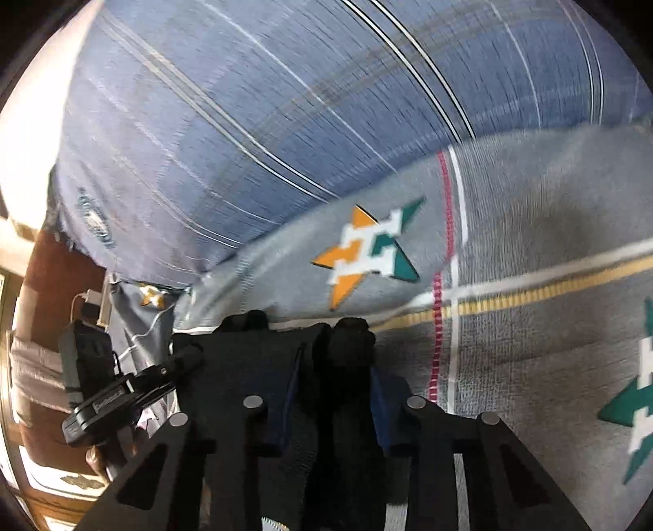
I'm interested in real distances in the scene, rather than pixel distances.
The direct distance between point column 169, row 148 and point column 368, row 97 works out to 21.0 cm.
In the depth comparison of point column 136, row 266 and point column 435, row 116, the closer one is point column 435, row 116.
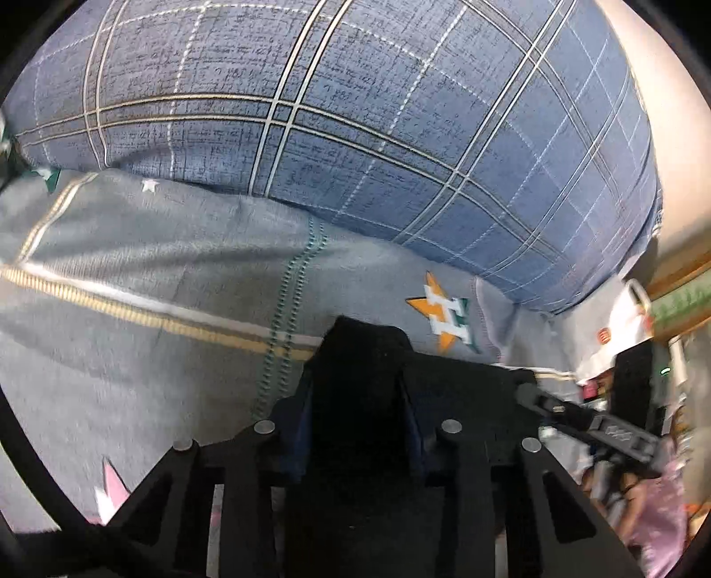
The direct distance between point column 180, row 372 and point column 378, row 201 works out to 20.6 cm.
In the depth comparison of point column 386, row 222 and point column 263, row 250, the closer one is point column 263, row 250.
